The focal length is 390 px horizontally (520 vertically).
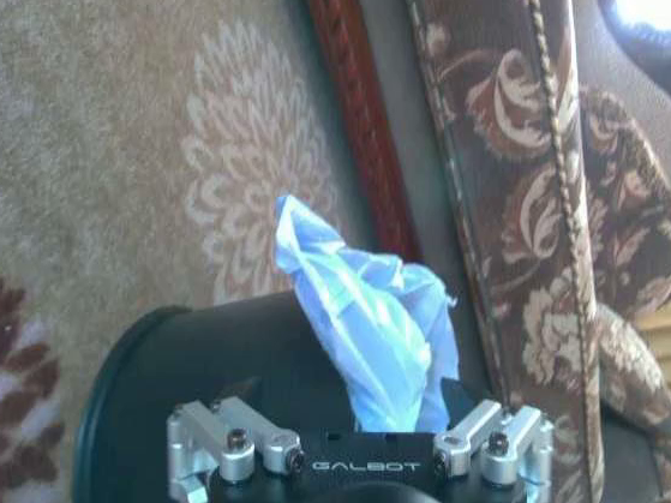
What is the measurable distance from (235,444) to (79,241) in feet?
1.018

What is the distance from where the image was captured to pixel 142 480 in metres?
0.305

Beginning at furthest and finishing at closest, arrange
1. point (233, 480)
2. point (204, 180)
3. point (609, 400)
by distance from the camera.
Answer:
point (609, 400)
point (204, 180)
point (233, 480)

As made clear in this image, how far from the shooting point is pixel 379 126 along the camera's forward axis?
74.0 centimetres

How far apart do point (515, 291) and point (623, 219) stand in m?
0.842

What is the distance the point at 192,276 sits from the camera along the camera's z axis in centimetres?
47.2

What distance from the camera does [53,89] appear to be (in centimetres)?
35.3

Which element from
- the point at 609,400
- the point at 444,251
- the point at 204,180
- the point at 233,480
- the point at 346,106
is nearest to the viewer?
the point at 233,480

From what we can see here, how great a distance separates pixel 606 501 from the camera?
1.039m

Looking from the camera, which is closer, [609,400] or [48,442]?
[48,442]

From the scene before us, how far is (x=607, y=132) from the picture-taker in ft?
3.832

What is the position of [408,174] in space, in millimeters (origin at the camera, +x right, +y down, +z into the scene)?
(144, -114, 776)

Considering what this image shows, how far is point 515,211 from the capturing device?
66.2 centimetres

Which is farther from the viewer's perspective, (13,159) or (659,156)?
(659,156)

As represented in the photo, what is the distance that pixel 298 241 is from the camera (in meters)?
0.206

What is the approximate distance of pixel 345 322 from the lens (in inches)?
8.15

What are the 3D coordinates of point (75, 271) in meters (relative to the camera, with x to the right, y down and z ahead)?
(-0.235, 0.014, 0.349)

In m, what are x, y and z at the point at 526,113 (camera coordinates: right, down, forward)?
(0.293, -0.159, 0.602)

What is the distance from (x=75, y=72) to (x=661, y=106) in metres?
1.770

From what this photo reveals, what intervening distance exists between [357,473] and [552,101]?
612mm

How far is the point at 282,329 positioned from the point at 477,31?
0.456 m

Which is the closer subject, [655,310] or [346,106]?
[346,106]

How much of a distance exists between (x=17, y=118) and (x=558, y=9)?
66.2 centimetres
